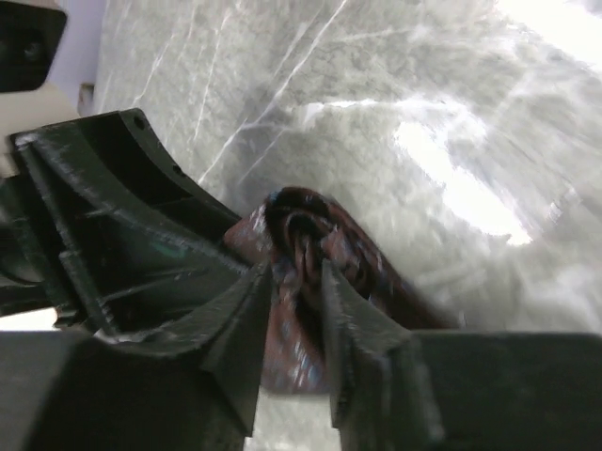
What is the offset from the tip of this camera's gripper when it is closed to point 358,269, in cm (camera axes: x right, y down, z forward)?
(2.7, 0.1, 1.0)

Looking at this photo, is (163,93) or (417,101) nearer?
(417,101)

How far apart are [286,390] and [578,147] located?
5.78 inches

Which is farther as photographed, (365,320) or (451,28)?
(451,28)

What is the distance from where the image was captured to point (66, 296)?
6.62 inches

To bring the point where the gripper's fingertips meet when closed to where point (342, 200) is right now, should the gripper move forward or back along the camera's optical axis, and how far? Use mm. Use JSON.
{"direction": "forward", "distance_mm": 31}

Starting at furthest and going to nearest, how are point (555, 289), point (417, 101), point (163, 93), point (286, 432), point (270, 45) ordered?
point (163, 93)
point (286, 432)
point (270, 45)
point (417, 101)
point (555, 289)

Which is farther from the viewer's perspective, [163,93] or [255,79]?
[163,93]

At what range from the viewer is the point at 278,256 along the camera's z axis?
16.1 cm

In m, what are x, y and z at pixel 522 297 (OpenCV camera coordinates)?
(0.072, 0.025, 0.123)

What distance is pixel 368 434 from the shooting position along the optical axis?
0.061m

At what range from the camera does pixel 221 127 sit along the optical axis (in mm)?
261

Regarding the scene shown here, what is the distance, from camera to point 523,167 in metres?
0.120

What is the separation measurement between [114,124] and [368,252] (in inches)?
5.52

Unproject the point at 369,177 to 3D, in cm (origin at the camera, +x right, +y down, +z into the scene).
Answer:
(2.8, -2.1, 16.7)

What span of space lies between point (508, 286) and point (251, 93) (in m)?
0.180

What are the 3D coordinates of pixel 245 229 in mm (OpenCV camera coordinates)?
(-28, 3, 167)

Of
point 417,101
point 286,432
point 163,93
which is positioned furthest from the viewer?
point 163,93

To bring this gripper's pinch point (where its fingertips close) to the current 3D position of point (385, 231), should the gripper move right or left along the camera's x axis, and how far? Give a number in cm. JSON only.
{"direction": "right", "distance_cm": 3.9}

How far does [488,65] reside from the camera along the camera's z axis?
0.125 metres

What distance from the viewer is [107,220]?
164 millimetres

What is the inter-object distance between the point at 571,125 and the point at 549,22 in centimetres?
3.2

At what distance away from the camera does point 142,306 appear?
18.3 cm

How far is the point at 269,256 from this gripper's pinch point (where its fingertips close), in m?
0.018

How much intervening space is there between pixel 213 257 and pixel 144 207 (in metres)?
0.038

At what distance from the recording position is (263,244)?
0.162 metres

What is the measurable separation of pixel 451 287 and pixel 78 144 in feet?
0.539
